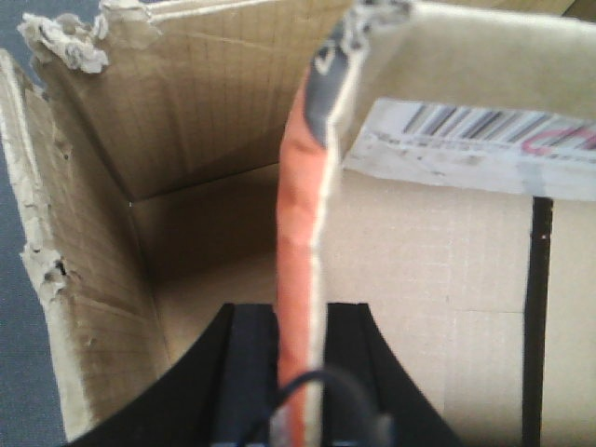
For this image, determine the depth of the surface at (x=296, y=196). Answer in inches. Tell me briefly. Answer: Approximately 3.4 inches.
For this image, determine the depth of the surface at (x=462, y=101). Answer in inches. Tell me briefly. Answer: Approximately 4.7 inches.
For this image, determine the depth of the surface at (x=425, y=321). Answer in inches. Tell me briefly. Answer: Approximately 10.2 inches.
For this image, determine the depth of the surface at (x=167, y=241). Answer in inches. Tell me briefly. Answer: Approximately 13.4 inches.
